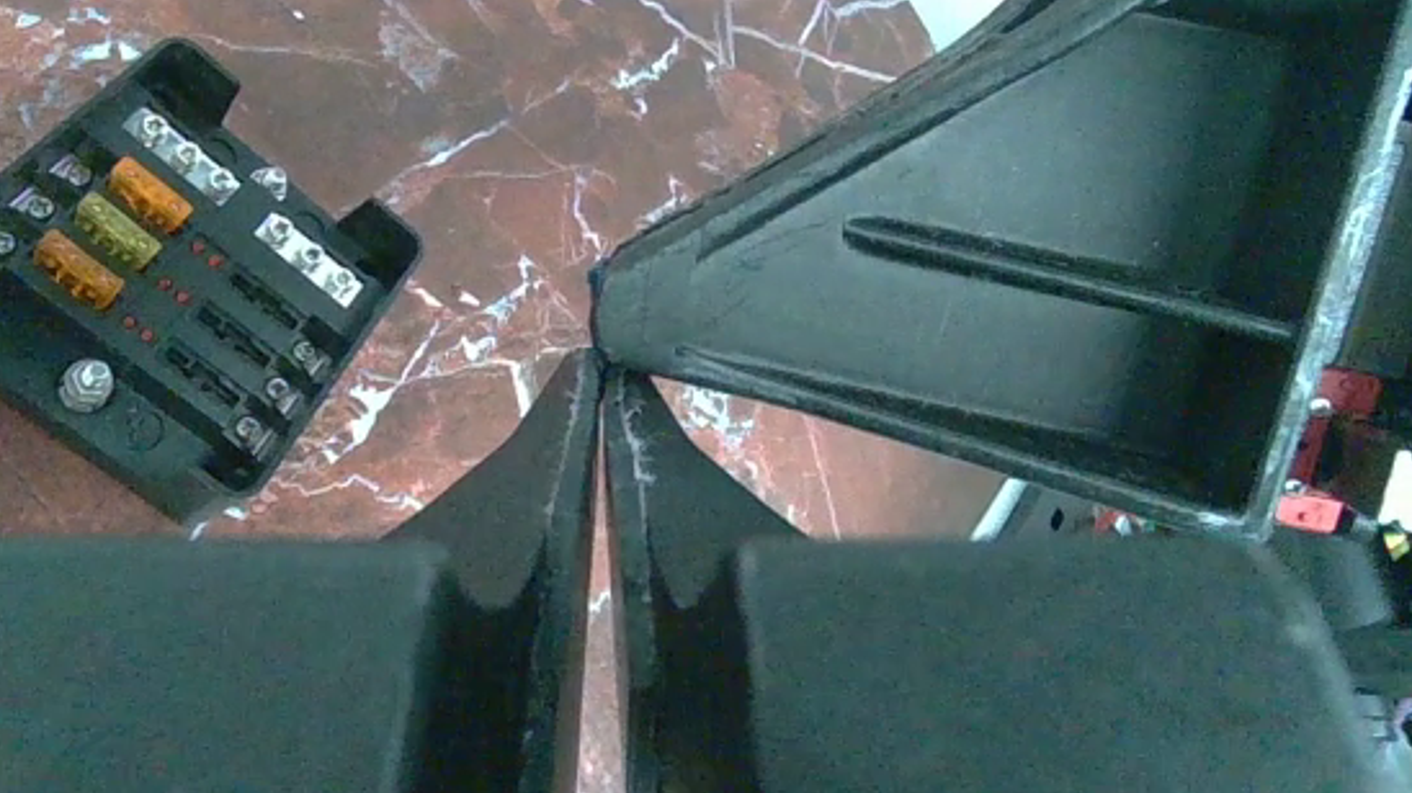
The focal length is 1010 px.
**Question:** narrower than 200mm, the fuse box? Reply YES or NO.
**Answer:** YES

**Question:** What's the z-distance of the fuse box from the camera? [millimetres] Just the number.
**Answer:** 226

